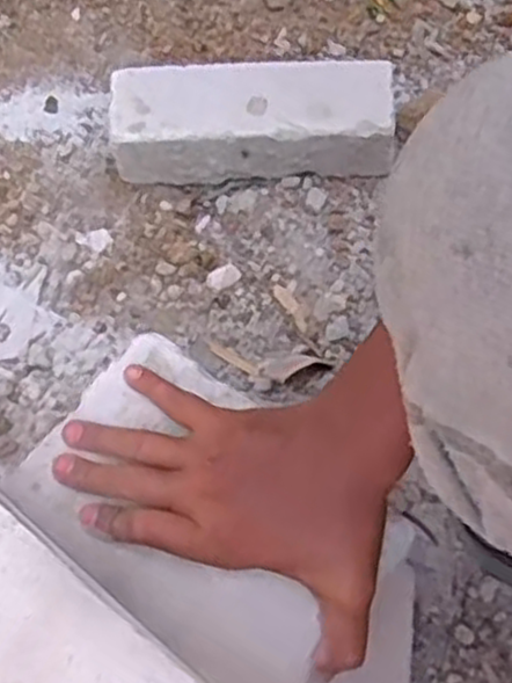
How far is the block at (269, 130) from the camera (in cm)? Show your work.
Edges: (108, 128), (394, 116)
True size ≈ 23.5 cm
Size in pixels = √((394 - 108)² + (128 - 116)²) = 286 px
Focal length ≈ 860 px
Depth = focal length × true size / size in pixels = 860 × 23.5 / 286 = 70.7 cm
